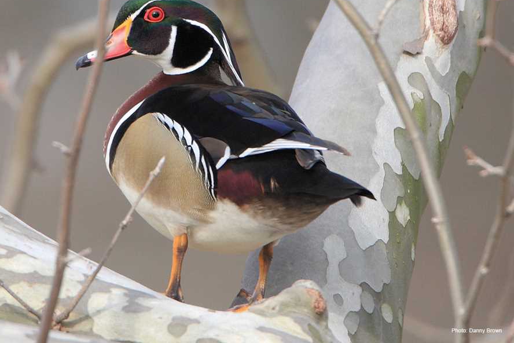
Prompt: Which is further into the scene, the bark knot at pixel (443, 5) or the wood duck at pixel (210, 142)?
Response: the bark knot

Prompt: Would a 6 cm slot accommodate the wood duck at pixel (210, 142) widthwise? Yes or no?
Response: no

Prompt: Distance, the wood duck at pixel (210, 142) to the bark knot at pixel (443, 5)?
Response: 30.4 cm

